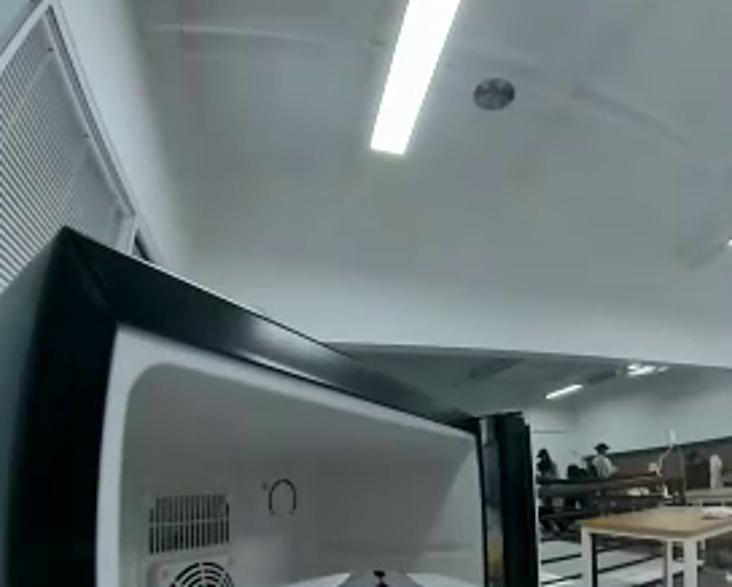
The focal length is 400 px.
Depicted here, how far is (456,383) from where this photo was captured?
12.963 feet

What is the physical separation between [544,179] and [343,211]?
67.41 inches

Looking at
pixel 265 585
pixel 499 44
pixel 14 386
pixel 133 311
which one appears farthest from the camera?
pixel 499 44

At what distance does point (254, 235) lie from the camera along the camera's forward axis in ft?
10.308

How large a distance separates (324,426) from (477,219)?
3.620 m

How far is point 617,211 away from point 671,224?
0.733m

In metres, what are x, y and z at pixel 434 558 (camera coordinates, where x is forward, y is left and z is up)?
(0.359, -0.072, -0.271)

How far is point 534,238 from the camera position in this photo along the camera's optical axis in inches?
145.78

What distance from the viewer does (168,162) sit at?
2.327m

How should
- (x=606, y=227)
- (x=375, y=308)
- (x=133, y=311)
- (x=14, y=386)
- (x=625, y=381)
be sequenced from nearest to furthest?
(x=14, y=386), (x=133, y=311), (x=375, y=308), (x=606, y=227), (x=625, y=381)

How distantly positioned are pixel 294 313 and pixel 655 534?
2754 mm

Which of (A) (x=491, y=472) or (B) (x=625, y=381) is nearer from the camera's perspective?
(A) (x=491, y=472)

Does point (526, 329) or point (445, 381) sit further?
point (445, 381)

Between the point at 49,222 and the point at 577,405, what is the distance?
15.550ft

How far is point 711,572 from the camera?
8.150ft

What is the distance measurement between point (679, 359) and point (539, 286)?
1860 millimetres

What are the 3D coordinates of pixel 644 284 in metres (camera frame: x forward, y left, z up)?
(3.826, -2.908, 0.195)

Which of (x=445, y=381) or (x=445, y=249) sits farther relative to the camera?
(x=445, y=381)

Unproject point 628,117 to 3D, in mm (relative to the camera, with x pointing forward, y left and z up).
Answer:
(2747, -1946, 1405)

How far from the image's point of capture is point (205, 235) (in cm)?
304.9

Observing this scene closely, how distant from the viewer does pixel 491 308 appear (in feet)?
10.949

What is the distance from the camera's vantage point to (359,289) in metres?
3.160

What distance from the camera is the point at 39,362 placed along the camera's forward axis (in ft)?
0.273
